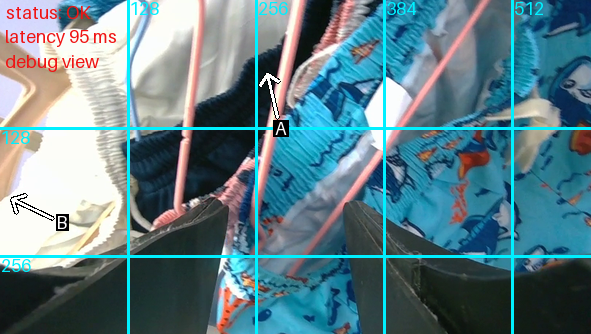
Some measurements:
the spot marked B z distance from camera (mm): 243
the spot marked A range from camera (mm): 209
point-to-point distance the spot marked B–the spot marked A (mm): 226
